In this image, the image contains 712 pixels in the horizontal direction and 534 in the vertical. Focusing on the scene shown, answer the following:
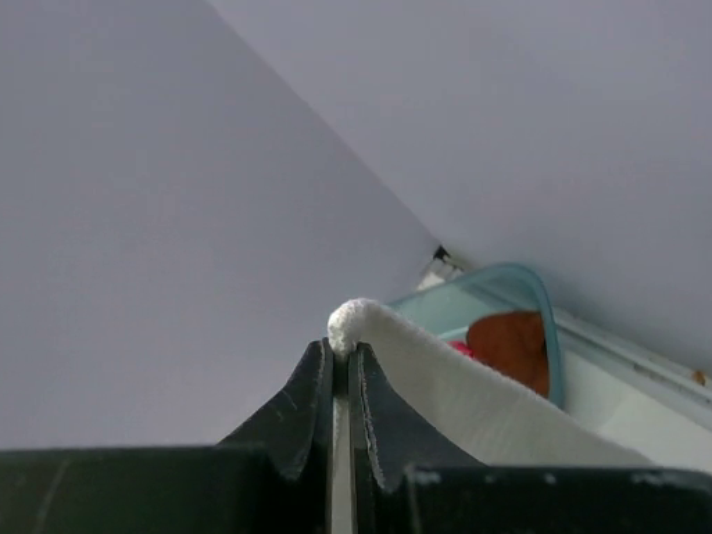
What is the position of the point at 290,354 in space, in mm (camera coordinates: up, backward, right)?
(-147, -907, -109)

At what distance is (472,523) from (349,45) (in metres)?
0.564

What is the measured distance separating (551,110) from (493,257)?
445 millimetres

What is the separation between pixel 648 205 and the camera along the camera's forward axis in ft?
1.356

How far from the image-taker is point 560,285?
702 millimetres

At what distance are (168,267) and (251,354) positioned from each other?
0.658 feet

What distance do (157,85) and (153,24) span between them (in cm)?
7.1

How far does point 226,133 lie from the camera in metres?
0.756

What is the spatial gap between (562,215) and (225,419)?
620mm

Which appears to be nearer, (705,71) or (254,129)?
(705,71)

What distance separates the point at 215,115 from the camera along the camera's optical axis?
2.436ft

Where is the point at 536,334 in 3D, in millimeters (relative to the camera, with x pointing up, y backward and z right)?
(-84, -673, 222)

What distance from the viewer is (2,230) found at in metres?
0.658

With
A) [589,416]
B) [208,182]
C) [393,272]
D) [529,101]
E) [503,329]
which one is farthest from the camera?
[393,272]

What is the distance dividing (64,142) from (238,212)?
239 millimetres

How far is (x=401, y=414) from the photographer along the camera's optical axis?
93 millimetres

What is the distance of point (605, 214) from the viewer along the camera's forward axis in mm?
468

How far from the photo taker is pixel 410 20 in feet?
1.410

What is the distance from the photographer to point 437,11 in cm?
39.6

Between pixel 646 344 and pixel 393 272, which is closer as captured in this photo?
pixel 646 344

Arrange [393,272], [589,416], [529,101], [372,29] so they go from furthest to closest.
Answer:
[393,272] > [589,416] > [372,29] > [529,101]

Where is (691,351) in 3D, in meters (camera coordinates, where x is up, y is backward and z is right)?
(-0.090, -0.577, 0.357)

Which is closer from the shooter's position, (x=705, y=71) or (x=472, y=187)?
(x=705, y=71)
